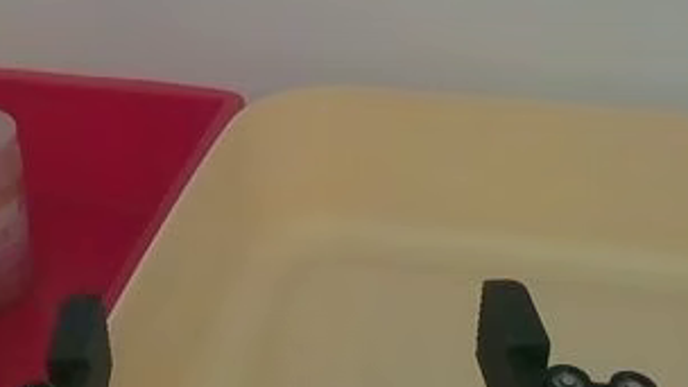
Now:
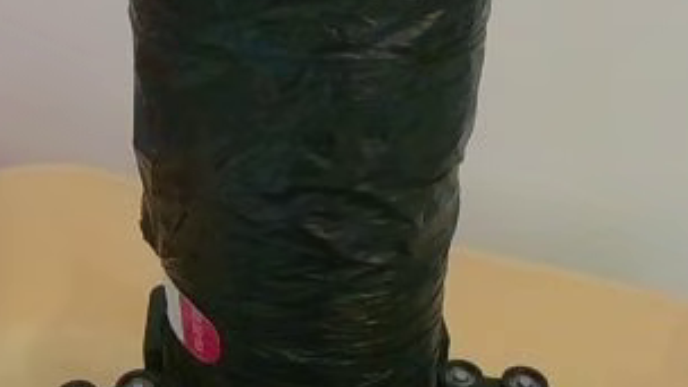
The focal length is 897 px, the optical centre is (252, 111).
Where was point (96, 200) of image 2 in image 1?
[348, 111]
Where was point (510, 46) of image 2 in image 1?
out of view
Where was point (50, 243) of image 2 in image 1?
[314, 151]
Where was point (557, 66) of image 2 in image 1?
out of view
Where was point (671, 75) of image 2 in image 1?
out of view
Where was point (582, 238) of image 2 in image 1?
out of view
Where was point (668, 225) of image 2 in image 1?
out of view
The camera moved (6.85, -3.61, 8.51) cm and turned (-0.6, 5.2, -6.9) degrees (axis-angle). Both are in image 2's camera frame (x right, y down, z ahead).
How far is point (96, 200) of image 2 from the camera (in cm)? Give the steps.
In image 1: (348, 111)
Lens distortion: small
Corrected for the turn = (348, 111) rotated by (0.6, -5.2, 6.9) degrees = (266, 108)
Shift in x = 266 − 96 = 170 px
Pixels from centre = 266 − 252 = 14 px
Depth = (focal length × move right − pixels from centre × move ahead) ÷ shift = (897 × 6.85 − 14 × 8.51) ÷ 170 = (6144.45 − 119.14) ÷ 170 = 6025.31 ÷ 170 = 35.4 cm
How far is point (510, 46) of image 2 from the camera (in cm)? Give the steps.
In image 1: out of view, so can't triangulate
Depth ≈ 39.7 cm
